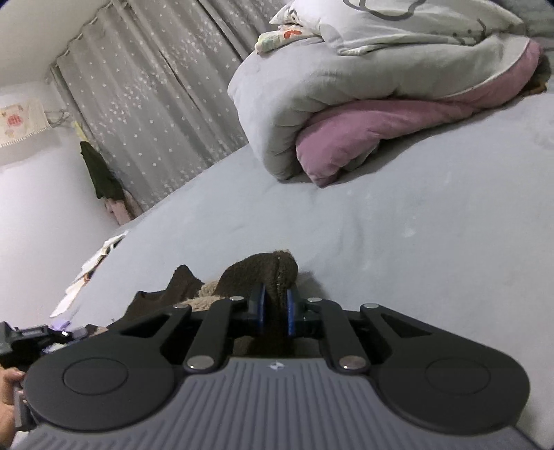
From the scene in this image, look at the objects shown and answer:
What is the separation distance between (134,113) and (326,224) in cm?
265.6

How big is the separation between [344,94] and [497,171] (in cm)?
20.9

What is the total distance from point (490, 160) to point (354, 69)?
0.633 ft

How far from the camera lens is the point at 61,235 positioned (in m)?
1.742

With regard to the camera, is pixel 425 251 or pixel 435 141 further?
pixel 435 141

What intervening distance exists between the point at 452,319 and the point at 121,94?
2.918 meters

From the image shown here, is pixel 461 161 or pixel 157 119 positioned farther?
pixel 157 119

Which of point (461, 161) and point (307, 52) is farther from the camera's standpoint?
point (307, 52)

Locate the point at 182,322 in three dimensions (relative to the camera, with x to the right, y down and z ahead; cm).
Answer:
(-3.2, 3.2, 7.9)

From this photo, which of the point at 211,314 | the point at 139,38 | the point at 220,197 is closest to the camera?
the point at 211,314

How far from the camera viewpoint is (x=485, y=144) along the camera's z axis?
21.0cm

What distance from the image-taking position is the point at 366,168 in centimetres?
32.1

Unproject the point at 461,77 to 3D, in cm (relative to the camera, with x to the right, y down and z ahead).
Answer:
(24.4, -20.1, 23.9)

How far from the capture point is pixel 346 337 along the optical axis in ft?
0.224

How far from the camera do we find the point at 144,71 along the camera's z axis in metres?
1.936

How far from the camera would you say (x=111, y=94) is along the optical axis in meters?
2.023

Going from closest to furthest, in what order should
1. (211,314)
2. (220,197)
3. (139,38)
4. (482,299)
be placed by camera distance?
(211,314) → (482,299) → (220,197) → (139,38)

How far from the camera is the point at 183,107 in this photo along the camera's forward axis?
2130 millimetres

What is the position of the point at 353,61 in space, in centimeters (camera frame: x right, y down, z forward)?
(9.3, -20.7, 26.9)

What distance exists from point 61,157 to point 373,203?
298.6 cm

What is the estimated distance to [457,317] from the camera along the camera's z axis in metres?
0.112

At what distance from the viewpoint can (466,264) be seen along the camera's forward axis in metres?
0.133

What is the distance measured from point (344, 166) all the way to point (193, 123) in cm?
225.7
